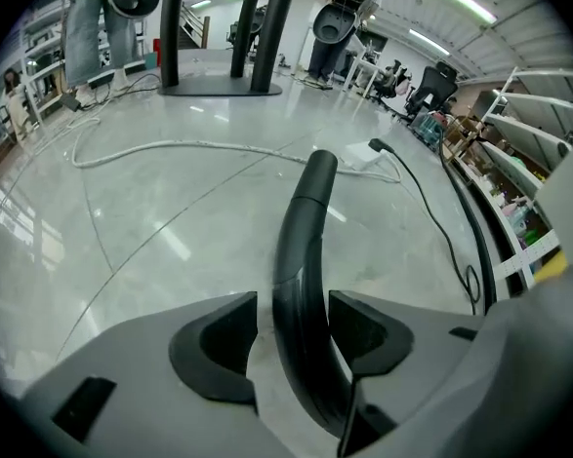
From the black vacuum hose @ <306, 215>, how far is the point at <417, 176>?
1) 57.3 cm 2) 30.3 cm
1)
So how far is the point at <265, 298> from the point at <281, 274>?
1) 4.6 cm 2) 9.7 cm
1)
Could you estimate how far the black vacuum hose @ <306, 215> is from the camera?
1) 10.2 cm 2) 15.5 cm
1)
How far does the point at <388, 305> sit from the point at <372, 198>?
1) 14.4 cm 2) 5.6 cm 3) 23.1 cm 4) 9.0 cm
3)
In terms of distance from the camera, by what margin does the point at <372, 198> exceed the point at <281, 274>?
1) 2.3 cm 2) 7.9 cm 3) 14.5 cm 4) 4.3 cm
3)
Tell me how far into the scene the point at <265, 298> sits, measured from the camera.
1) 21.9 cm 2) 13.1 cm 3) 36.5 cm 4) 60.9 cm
2)
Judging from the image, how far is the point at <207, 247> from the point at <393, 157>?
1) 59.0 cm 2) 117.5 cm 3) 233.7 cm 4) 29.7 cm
1)
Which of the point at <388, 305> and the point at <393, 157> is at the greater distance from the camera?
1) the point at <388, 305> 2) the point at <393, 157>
2)
